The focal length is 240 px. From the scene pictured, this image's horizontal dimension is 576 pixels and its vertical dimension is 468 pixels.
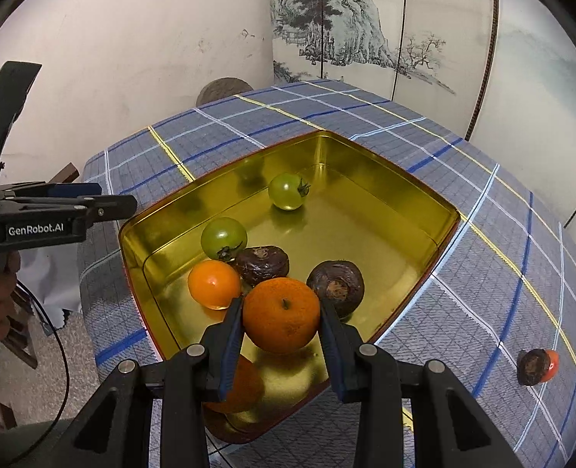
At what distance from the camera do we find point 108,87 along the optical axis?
36.12 inches

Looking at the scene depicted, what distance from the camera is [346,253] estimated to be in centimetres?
19.8

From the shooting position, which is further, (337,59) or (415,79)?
(337,59)

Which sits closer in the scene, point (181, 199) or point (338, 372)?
point (338, 372)

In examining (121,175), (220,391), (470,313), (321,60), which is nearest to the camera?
(220,391)

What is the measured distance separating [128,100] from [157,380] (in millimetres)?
1656

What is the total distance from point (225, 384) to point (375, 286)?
0.144 metres

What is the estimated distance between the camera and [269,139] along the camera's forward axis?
13.08 inches

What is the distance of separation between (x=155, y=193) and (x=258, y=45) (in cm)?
171.0

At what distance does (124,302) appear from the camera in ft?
0.533

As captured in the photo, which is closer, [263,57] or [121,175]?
[121,175]

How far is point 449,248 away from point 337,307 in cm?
14.8

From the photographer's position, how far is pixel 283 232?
0.213 m

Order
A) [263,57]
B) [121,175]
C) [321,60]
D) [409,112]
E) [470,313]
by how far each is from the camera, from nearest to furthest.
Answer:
1. [470,313]
2. [121,175]
3. [409,112]
4. [321,60]
5. [263,57]

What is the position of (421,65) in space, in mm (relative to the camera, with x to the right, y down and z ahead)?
(561, -708, 679)

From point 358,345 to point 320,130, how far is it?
0.742 feet

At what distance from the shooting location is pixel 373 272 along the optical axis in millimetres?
185

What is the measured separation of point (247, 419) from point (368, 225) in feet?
0.632

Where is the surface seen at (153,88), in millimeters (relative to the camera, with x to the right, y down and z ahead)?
(-844, -952, 1124)

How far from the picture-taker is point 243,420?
11.2 cm

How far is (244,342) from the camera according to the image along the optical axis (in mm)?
149

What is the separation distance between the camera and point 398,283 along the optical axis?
178mm

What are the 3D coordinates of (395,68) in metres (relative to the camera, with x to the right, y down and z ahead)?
(0.512, -0.788, 0.828)
